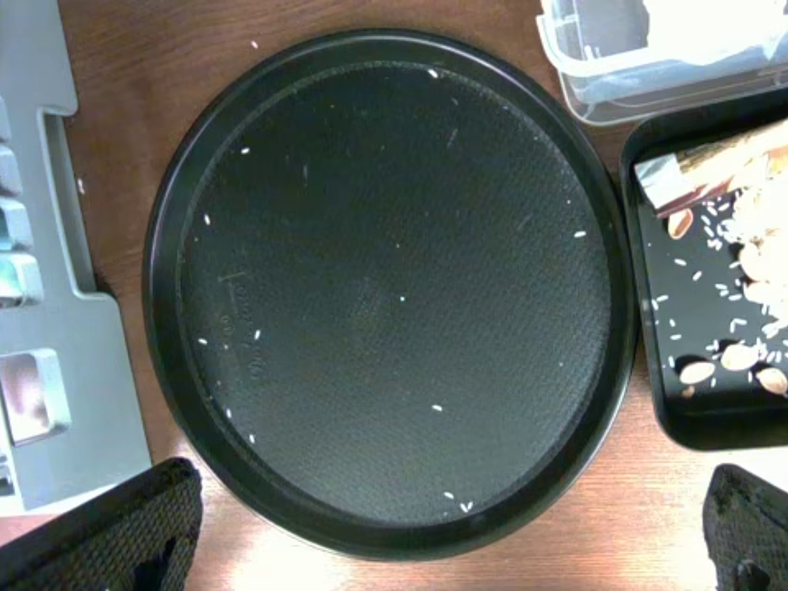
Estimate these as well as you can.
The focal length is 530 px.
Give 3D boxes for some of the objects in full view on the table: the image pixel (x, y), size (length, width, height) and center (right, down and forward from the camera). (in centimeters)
- round black tray: [388, 291]; [35.6, 35.0, 1.7]; [-2.1, 0.7, 38.0] cm

